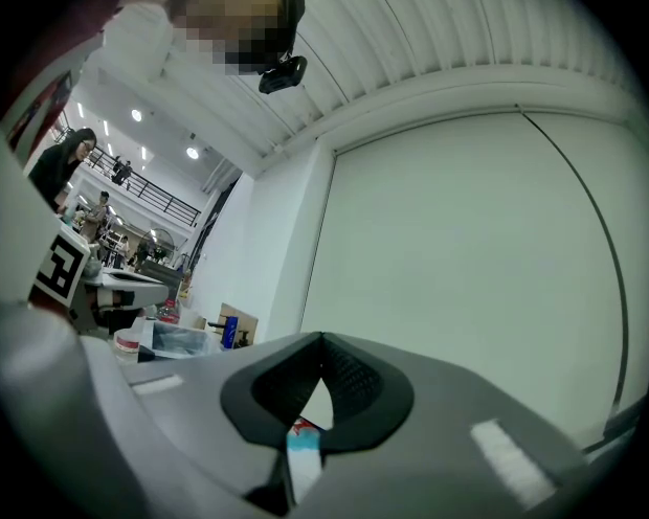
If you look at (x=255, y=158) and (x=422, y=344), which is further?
(x=255, y=158)

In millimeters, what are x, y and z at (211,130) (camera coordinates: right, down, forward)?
(-1298, -1482, 1269)

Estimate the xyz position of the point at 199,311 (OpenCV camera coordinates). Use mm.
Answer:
(-1343, 570, 1410)

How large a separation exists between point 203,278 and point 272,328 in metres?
1.556

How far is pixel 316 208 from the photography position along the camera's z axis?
1084mm

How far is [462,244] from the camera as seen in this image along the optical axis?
21.69 inches

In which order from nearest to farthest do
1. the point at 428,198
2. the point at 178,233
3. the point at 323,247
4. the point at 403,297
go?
the point at 403,297
the point at 428,198
the point at 323,247
the point at 178,233

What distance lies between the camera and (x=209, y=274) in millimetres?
1576

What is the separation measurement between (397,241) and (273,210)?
0.919 meters

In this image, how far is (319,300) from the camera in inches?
33.84

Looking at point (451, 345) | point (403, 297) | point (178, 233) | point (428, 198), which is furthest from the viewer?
point (178, 233)

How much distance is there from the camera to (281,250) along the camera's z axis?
896 millimetres

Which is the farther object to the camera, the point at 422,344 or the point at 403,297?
the point at 403,297

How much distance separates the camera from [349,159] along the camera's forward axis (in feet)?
3.986

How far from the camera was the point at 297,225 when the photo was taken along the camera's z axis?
941 millimetres

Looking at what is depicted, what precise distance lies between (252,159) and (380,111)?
1.623 meters

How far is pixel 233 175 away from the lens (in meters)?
4.340

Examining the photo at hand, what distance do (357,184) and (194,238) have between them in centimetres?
558.1

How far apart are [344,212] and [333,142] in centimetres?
84.6

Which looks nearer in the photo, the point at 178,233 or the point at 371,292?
the point at 371,292

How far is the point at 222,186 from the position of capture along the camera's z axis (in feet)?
15.804

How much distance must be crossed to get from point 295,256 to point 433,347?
2.612 feet

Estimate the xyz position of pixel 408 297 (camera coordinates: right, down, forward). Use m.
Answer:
(0.352, 0.162, 0.614)
